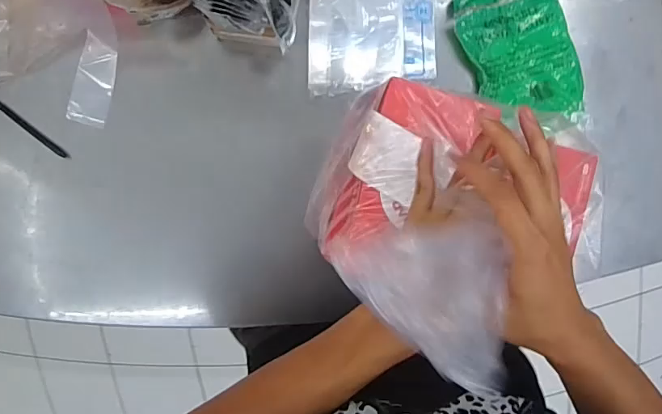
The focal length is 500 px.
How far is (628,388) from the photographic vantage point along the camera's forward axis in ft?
1.07

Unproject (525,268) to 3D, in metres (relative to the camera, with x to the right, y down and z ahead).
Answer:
(0.124, 0.043, 0.305)

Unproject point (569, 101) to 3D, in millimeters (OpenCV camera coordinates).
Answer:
(281, -118, 529)

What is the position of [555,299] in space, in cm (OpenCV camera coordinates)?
(14.8, 6.9, 31.1)

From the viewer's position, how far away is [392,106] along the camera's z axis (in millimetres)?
412

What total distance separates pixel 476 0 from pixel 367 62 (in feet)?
0.49

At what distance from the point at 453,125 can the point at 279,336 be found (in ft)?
1.19

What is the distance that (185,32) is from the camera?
0.51 metres

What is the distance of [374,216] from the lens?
42.4 cm

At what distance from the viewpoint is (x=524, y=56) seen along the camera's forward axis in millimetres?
529

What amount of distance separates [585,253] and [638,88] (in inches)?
9.17

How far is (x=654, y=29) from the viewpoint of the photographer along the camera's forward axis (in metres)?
0.54

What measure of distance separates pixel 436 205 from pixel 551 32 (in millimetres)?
302

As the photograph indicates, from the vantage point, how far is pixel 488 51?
0.52 metres

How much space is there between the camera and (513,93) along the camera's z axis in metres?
0.54

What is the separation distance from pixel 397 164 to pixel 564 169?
0.549 feet

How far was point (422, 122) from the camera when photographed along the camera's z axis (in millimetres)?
404
